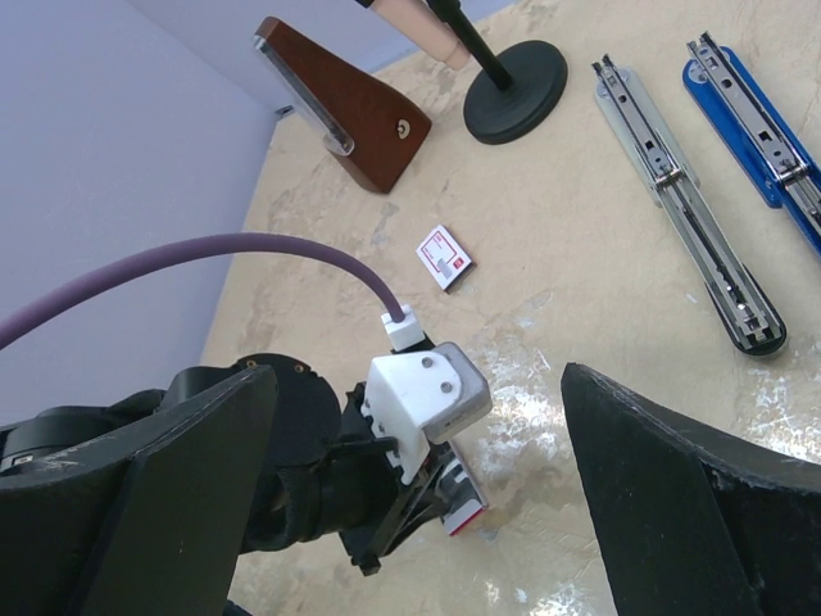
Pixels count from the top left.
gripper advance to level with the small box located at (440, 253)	11.1 inches
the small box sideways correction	right by 0.8 inches
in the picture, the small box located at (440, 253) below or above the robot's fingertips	above
